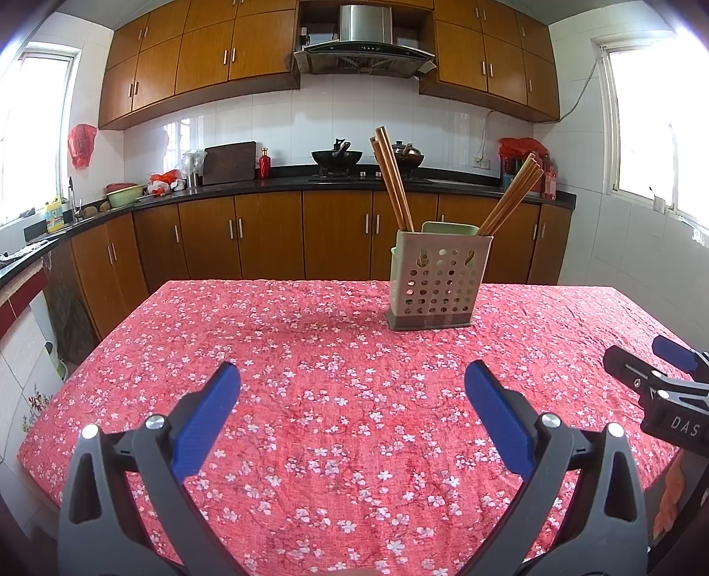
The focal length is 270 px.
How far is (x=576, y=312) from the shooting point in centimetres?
43.1

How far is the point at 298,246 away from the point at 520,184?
133.9 cm

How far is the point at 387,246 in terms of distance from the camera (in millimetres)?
1554

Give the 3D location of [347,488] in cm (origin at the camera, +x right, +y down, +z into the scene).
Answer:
(-0.5, 15.8, 17.4)

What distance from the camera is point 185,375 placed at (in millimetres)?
274

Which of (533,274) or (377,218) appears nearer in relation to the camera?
(377,218)

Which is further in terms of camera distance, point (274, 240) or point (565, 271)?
point (565, 271)

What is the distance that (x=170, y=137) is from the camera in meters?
1.592

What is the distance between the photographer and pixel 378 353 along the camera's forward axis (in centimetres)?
33.8

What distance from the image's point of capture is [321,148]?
178.7 cm

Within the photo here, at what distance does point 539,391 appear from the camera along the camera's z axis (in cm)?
25.7

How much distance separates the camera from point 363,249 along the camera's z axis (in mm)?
1548

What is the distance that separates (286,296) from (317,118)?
69.05 inches

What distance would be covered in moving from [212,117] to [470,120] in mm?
2038

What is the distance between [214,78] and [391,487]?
6.612 ft

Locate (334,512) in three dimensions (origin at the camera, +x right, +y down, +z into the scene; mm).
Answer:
(-14, 168, 153)

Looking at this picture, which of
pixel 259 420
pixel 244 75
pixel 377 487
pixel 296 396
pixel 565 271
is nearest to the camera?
pixel 377 487
